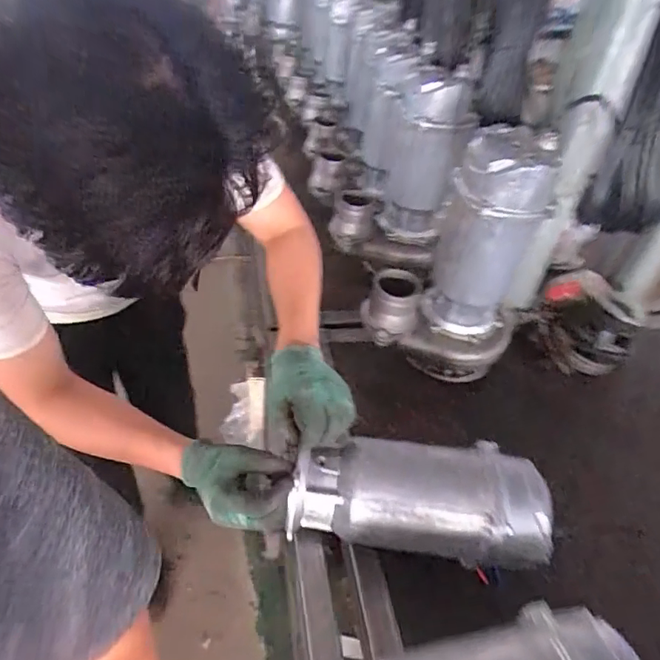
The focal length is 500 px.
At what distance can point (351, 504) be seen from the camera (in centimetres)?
55.7

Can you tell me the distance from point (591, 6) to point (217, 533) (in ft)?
4.68

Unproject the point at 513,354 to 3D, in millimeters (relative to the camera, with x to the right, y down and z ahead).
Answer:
(333, 45, 917)

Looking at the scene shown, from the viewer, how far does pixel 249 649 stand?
1.25 m

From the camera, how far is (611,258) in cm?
93.7

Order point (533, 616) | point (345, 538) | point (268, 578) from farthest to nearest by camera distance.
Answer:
point (268, 578)
point (345, 538)
point (533, 616)

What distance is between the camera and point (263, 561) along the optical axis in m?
1.38

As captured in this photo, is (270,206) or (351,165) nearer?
(270,206)

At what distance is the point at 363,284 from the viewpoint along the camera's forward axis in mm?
1048

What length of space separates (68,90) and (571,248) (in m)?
1.09

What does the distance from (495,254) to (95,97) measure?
0.54m

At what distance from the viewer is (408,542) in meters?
0.57

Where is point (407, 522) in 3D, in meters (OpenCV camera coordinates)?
(0.085, 0.210, 0.550)

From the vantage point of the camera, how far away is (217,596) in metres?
1.34

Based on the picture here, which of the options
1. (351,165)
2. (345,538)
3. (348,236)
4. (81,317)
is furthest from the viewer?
(351,165)

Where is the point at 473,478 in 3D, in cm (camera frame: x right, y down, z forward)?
(16.3, 16.8, 57.2)

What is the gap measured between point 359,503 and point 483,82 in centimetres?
69.5

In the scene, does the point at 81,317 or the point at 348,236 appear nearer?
the point at 81,317

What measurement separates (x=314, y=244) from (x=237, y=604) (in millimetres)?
1040

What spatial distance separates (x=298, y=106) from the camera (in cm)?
156.3

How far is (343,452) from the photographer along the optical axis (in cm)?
59.4

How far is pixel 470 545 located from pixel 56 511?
1.508 ft

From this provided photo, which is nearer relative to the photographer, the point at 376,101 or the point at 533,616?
the point at 533,616
